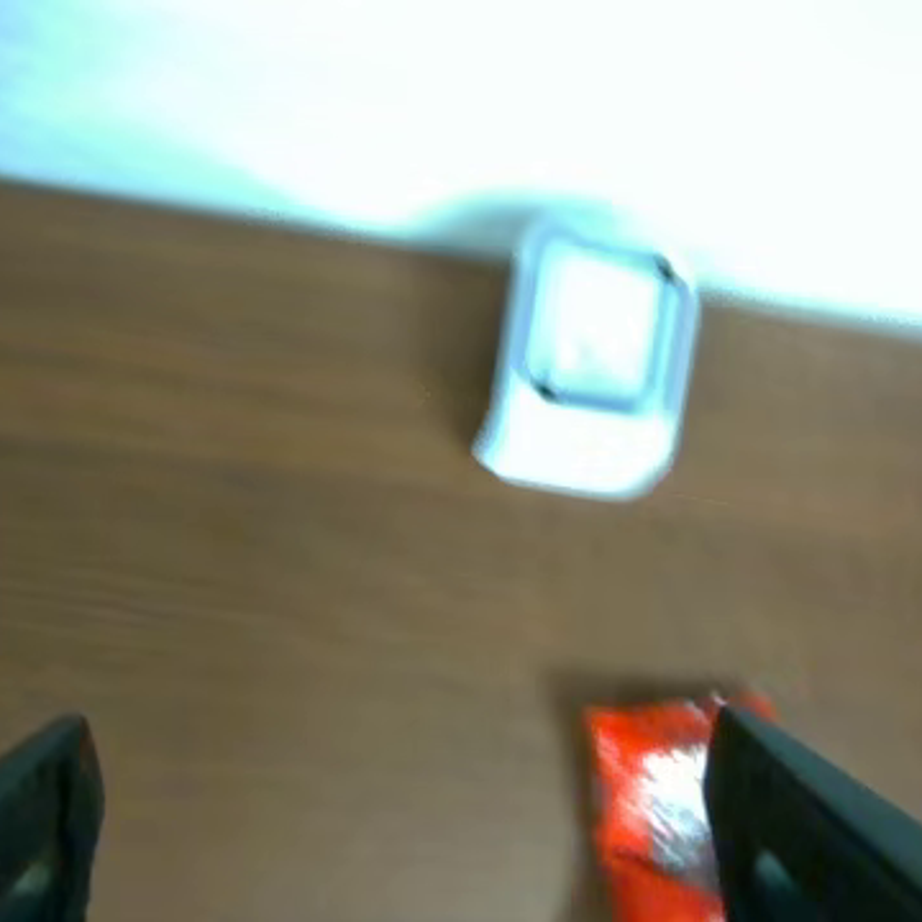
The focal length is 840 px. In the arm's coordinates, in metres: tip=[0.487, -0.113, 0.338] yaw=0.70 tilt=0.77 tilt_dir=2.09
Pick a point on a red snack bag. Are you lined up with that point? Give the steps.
Red snack bag: pixel (649, 738)
Where the gripper would land if lowered vertically: (290, 729)
Offset right in the image ~ 0.183 m
Offset up in the image ~ -0.003 m
Image right, in the arm's axes = (cos(yaw), sin(yaw)) = (cos(0.70), sin(0.70)) = (0.765, 0.644)
Image up, in the arm's axes = (-sin(yaw), cos(yaw)) = (-0.644, 0.765)
Move = offset right * image right + offset up * image up = 0.183 * (0.765, 0.644) + (-0.003) * (-0.644, 0.765) = (0.142, 0.116) m
New position = tip + move = (0.487, -0.113) + (0.142, 0.116) = (0.629, 0.003) m
Distance to move = sqrt(0.142**2 + 0.116**2) = 0.183 m
Lined up (within 0.02 m)? 0.183 >= 0.02, so no
